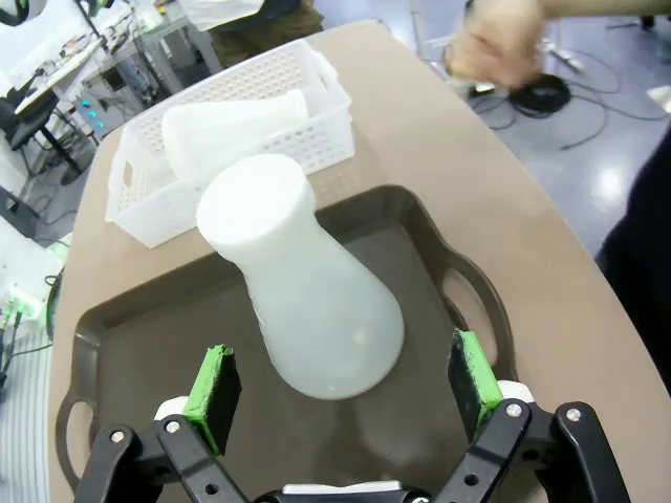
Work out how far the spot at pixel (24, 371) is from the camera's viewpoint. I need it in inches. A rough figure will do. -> 22 inches
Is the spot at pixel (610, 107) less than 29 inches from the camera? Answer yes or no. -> no
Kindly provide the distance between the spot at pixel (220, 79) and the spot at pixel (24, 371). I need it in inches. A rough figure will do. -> 27 inches
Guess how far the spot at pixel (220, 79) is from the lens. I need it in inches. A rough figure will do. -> 18 inches
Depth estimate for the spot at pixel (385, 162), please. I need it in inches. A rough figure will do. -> 16 inches
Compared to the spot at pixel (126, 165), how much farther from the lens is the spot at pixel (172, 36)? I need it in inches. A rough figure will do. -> 68 inches
